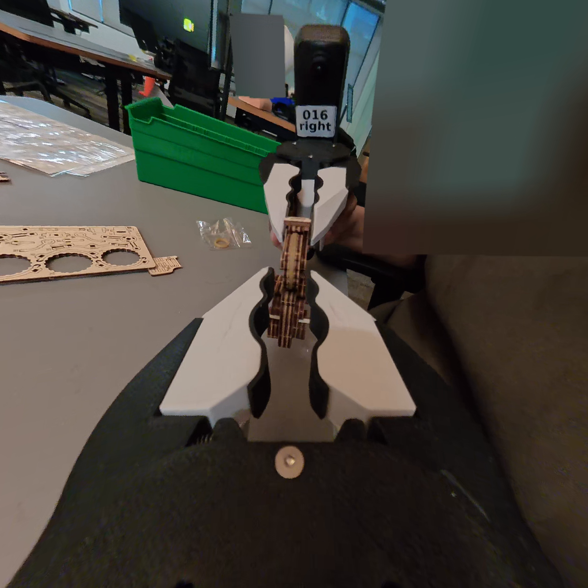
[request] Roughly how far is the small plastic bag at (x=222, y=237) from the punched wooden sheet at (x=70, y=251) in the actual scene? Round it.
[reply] 17 centimeters
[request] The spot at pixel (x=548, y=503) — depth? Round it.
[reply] 12 centimeters
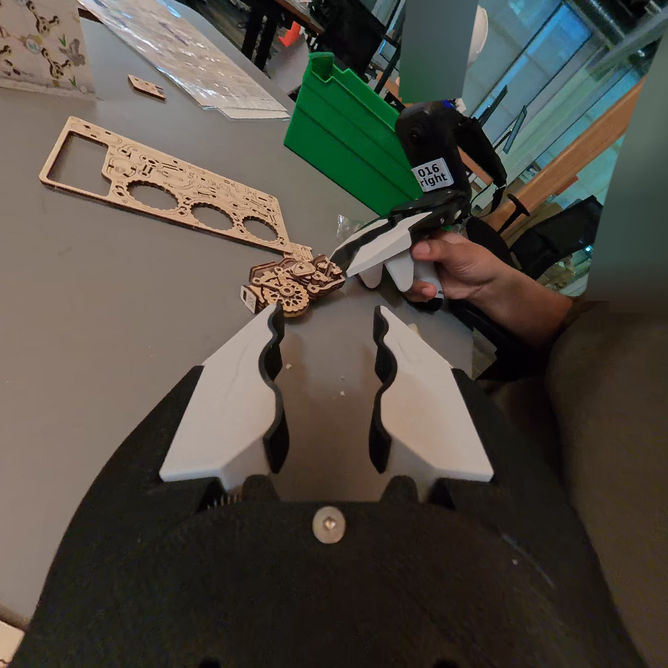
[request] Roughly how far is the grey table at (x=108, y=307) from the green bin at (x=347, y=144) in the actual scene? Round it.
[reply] 37 centimeters
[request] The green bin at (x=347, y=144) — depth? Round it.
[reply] 39 centimeters
